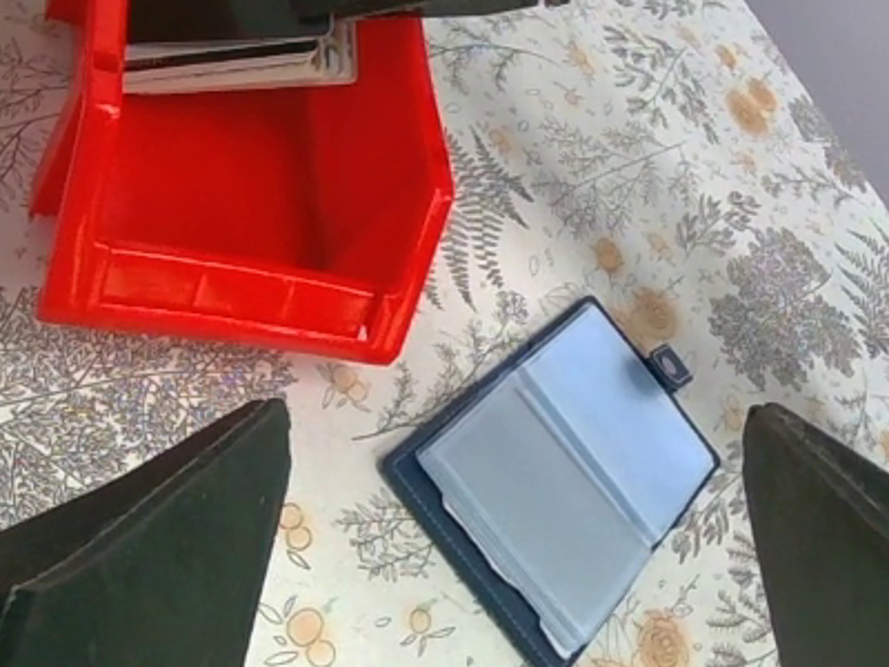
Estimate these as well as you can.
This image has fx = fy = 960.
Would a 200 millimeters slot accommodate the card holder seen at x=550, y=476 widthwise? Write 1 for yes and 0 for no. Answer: 1
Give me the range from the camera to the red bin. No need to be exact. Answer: ~372 millimeters
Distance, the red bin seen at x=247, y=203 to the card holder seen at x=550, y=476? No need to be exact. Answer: ~161 millimeters
